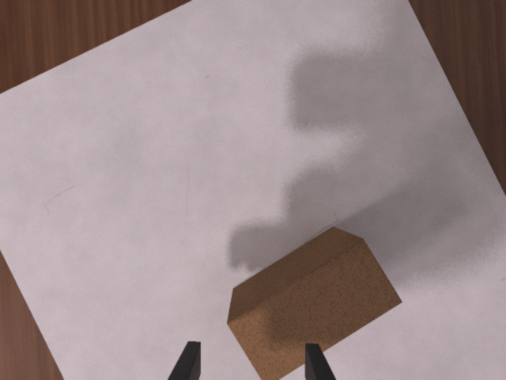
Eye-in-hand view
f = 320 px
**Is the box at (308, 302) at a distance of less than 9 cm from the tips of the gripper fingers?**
yes

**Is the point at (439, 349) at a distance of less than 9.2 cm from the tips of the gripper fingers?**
no

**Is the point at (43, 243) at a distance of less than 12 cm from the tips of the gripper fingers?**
no

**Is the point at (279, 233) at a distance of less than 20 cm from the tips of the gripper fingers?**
yes

